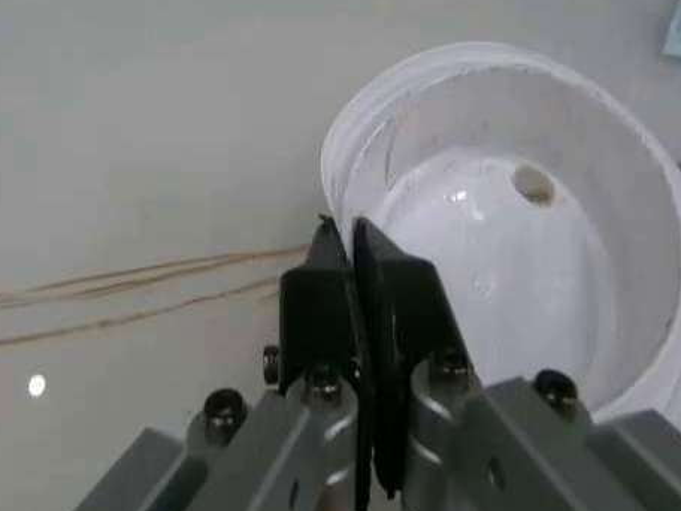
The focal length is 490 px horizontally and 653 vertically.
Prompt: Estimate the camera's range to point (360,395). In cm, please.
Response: 9.6 centimeters or so.

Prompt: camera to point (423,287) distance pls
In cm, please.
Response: About 11.1 centimeters from the camera.

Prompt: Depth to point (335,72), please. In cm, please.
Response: 17.2 centimeters, roughly.

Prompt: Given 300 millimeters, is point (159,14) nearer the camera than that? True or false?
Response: True

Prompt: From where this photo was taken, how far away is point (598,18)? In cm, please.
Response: 19.2 centimeters or so.

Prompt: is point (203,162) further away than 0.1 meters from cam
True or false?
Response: True

